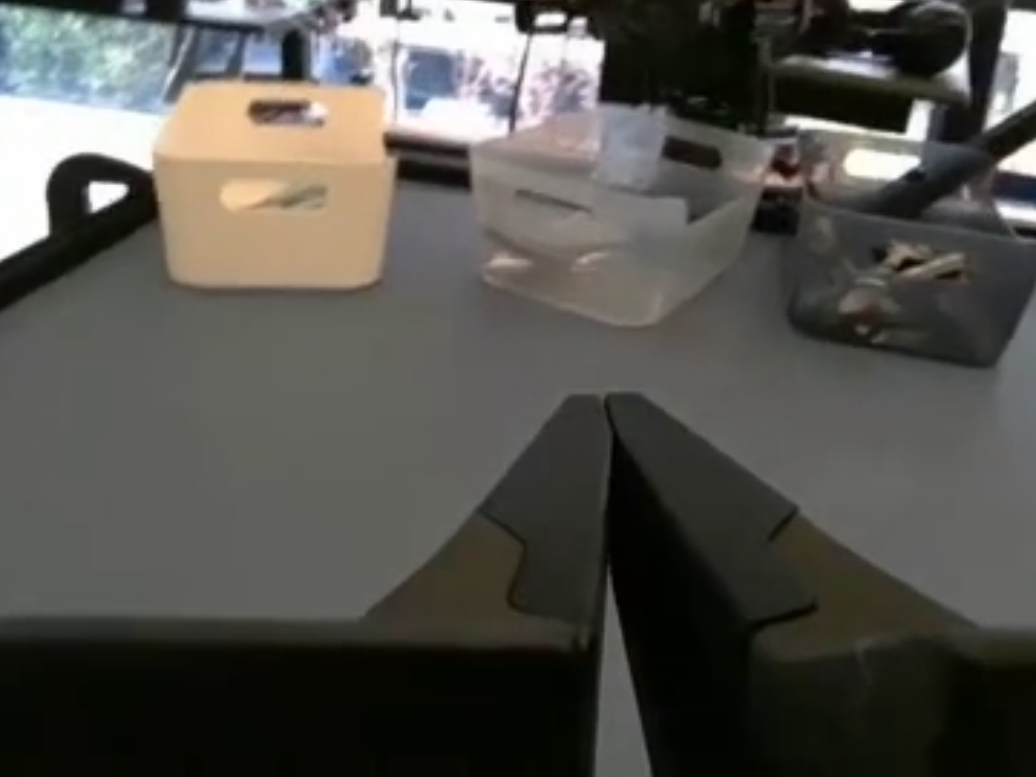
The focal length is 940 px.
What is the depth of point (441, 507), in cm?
37.3
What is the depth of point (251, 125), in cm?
64.7
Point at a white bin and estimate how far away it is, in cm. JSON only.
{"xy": [269, 159], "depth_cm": 51.0}
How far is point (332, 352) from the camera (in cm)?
48.1
